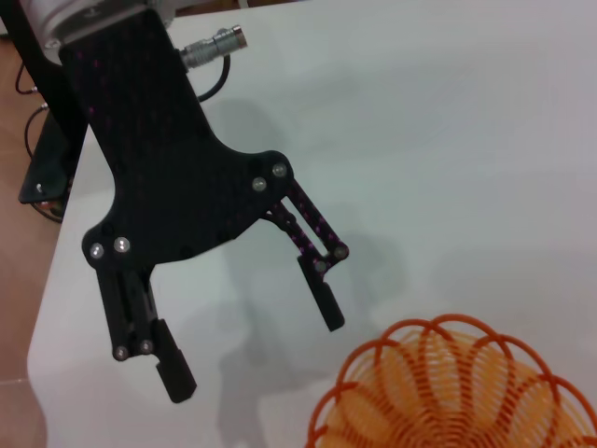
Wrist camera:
> depth from camera for pixel (223, 103)
around 0.498 metres
> Please determine whether pixel (104, 357) is closer to the camera than the basket near (420, 372).
no
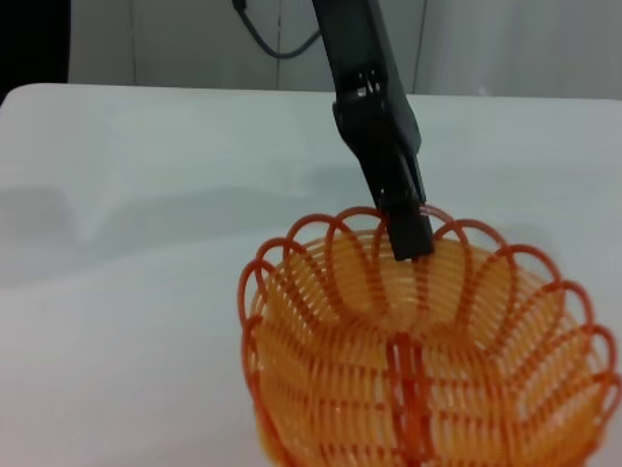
> depth from camera for pixel (270, 81)
around 1.875 metres
> Please determine whether pixel (44, 143) is closer to the camera than pixel (226, 338).
no
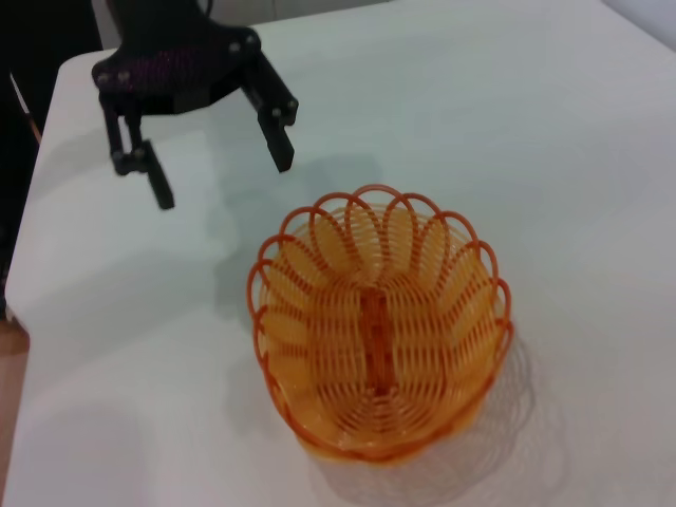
> depth from camera for pixel (358, 398)
around 0.330 metres
> Please determine whether the basket near (380, 338) is closer to the camera than pixel (381, 58).
yes
